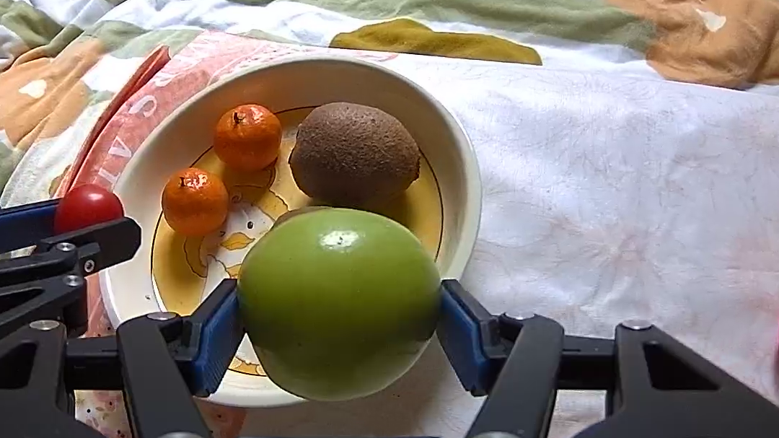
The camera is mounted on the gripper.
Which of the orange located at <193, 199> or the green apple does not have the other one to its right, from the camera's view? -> the green apple
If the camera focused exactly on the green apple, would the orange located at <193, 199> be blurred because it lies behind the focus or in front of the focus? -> behind the focus
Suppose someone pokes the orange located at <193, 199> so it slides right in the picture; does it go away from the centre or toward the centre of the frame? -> toward the centre
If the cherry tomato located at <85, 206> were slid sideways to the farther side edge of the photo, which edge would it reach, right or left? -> right
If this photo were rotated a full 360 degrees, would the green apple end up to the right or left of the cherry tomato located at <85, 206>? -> right
